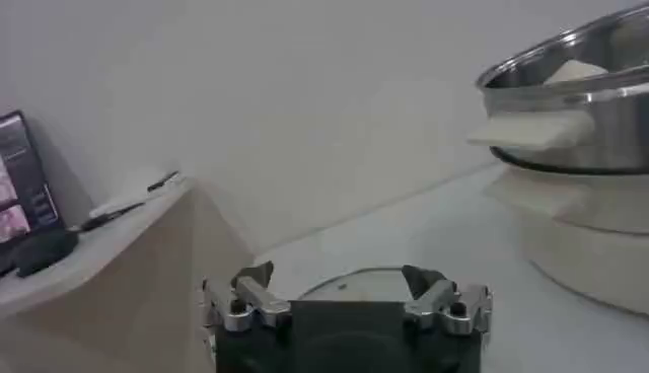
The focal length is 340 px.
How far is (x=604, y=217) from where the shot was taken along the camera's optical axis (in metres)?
0.268

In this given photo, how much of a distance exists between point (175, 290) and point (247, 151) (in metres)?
0.366

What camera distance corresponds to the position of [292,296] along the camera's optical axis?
0.527m

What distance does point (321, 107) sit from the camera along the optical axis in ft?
2.060

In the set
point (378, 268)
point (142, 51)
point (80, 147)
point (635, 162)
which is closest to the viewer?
point (635, 162)

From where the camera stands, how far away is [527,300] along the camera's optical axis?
0.351m

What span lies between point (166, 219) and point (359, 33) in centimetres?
52.5

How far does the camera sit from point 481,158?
660 mm

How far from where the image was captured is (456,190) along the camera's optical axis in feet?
2.049

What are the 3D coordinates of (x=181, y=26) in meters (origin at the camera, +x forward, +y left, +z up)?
(0.581, 0.247, 0.280)

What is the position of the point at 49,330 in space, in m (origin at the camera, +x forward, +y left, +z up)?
(0.781, 0.641, -0.338)

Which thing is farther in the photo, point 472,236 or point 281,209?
point 281,209

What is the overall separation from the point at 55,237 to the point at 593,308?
65.0 cm

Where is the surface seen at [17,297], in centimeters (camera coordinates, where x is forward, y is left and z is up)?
(35.8, 32.7, -11.9)

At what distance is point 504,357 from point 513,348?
1.3 centimetres

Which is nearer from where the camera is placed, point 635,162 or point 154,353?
point 635,162

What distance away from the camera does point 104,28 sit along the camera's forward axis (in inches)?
22.84

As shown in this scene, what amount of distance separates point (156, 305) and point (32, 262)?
0.370 metres

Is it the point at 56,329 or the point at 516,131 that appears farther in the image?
the point at 56,329

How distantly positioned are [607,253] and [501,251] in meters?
0.154

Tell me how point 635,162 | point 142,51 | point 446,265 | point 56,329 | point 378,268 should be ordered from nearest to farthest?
point 635,162 → point 446,265 → point 378,268 → point 142,51 → point 56,329

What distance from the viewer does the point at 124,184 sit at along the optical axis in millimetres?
669

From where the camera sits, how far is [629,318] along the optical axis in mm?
293
